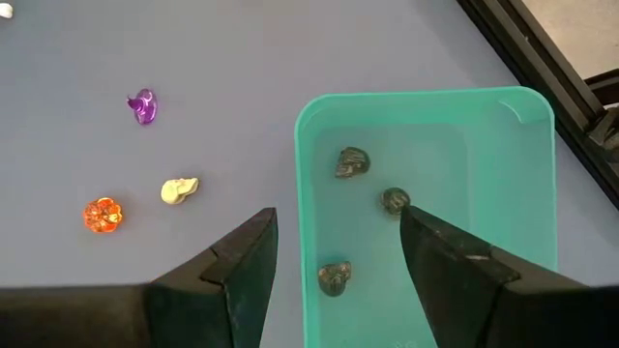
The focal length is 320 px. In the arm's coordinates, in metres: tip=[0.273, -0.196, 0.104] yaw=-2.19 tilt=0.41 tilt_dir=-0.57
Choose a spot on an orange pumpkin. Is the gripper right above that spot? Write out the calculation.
Orange pumpkin: at (103, 215)
Where the gripper would land: (326, 208)
Gap right in the picture: about -0.151 m
Gap up in the picture: about -0.006 m
Picture right, in the arm's axes = (cos(yaw), sin(yaw)) = (cos(-2.19), sin(-2.19)) = (-0.580, -0.814)
Picture up, in the arm's axes = (-sin(yaw), cos(yaw)) = (0.814, -0.580)
Move = gap right * picture right + gap up * picture up = -0.151 * (-0.580, -0.814) + (-0.006) * (0.814, -0.580) = (0.083, 0.126) m
Goal = tip + move = (0.273, -0.196) + (0.083, 0.126) = (0.356, -0.070) m
Distance to move = sqrt(0.083^2 + 0.126^2) = 0.151 m
Lined up (within 0.02 m)? 0.151 >= 0.02, so no
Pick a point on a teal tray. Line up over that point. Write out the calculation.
Teal tray: at (528, 165)
Where the gripper would land: (326, 208)
Gap right in the picture: about 0.102 m
Gap up in the picture: about 0.025 m
Picture right, in the arm's axes = (cos(yaw), sin(yaw)) = (cos(-2.19), sin(-2.19)) = (-0.580, -0.814)
Picture up, in the arm's axes = (-sin(yaw), cos(yaw)) = (0.814, -0.580)
Move = gap right * picture right + gap up * picture up = 0.102 * (-0.580, -0.814) + 0.025 * (0.814, -0.580) = (-0.039, -0.098) m
Goal = tip + move = (0.273, -0.196) + (-0.039, -0.098) = (0.234, -0.294) m
Distance to move = sqrt((-0.039)^2 + (-0.098)^2) = 0.105 m
Lined up before moving (within 0.02 m)? 0.105 >= 0.02, so no
